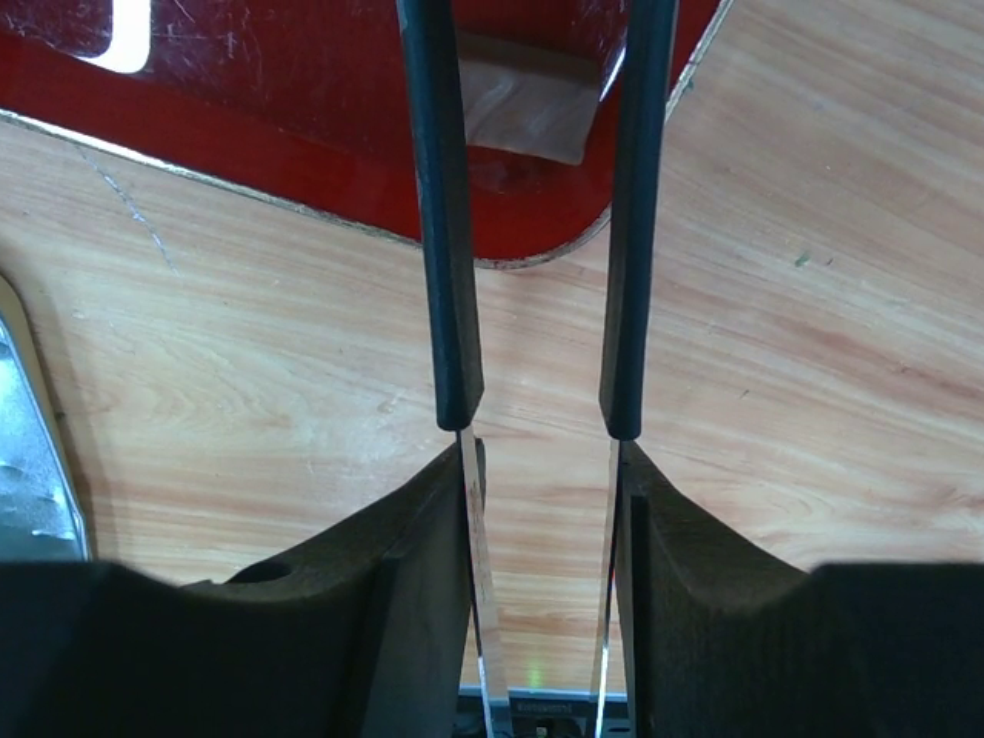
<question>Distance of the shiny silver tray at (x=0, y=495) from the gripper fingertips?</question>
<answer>191 millimetres</answer>
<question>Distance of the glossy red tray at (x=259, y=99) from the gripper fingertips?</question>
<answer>101 millimetres</answer>
